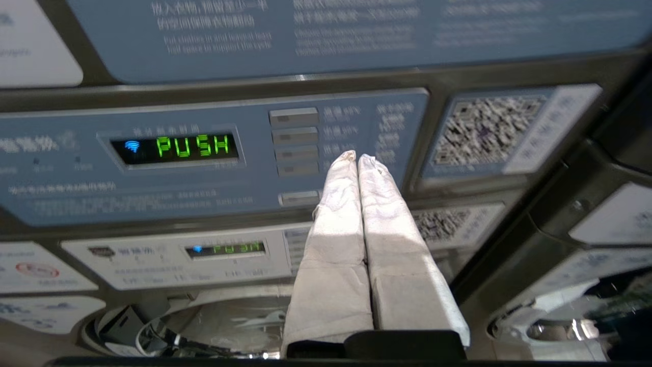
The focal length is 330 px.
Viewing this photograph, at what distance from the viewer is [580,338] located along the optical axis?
2.692 ft

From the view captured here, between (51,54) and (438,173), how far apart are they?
248 mm

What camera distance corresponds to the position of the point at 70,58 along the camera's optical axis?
0.495ft

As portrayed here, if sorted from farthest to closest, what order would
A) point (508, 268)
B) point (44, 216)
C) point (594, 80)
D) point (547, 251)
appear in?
point (508, 268) → point (547, 251) → point (44, 216) → point (594, 80)

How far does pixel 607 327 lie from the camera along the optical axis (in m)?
0.813

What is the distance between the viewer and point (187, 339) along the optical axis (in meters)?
0.634

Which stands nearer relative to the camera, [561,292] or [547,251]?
[547,251]

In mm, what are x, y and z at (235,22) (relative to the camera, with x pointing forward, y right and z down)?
(148, -41, -73)

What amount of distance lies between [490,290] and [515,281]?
6.5cm

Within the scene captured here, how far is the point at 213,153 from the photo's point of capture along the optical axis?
0.207 m

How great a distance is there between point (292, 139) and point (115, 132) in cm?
9.9

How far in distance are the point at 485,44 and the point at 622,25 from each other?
76mm

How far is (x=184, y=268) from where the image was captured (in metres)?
0.332

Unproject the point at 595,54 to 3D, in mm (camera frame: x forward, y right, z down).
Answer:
(193, 155, -77)

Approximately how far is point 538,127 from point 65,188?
1.072ft

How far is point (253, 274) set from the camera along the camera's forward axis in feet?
1.178

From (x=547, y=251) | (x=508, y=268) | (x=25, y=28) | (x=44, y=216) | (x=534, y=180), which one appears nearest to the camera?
(x=25, y=28)

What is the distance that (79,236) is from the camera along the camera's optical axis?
0.270m

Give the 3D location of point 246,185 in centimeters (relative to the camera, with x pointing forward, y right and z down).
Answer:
(23.6, -5.7, -0.2)

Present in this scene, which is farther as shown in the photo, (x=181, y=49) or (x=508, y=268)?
(x=508, y=268)

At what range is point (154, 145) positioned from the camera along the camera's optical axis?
0.196 m

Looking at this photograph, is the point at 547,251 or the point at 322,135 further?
the point at 547,251

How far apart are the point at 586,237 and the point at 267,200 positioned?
1.276 feet
